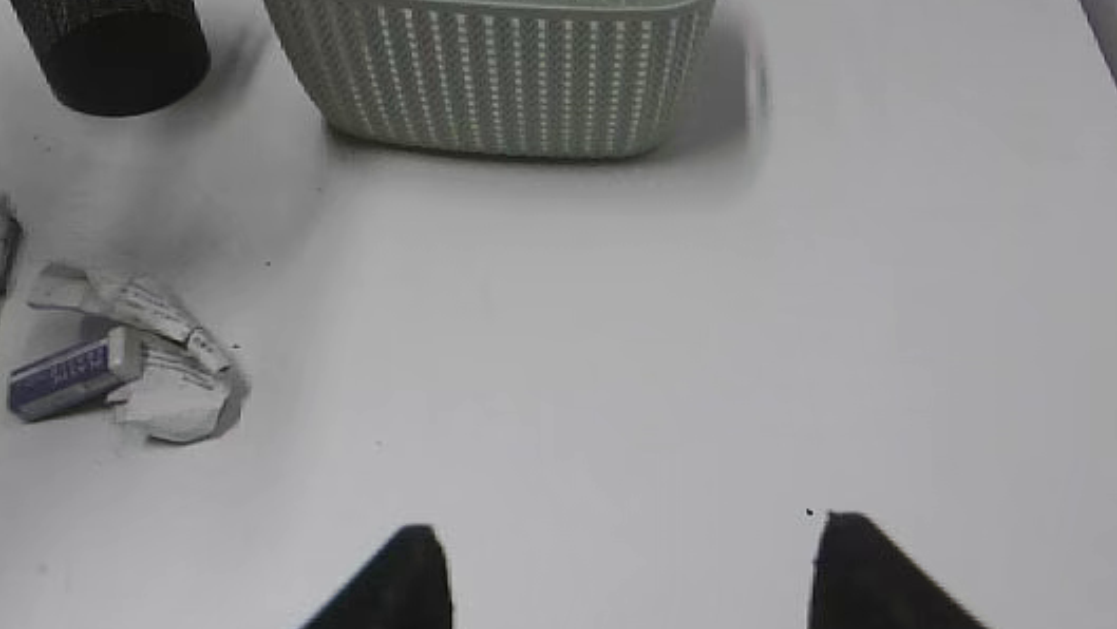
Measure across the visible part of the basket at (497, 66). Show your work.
True size ≈ 18.1 cm
Edges: (281, 40), (702, 40)
Size in pixels = 702 - 281 = 421 px
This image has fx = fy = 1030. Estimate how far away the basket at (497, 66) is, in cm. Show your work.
Distance = focal length * true size / size in pixels = 1030 * 18.1 / 421 = 44.3 cm
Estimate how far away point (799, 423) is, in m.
0.41
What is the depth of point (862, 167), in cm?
50.2
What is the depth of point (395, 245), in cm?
45.6
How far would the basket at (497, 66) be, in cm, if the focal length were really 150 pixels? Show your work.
Distance = focal length * true size / size in pixels = 150 * 18.1 / 421 = 6.4 cm
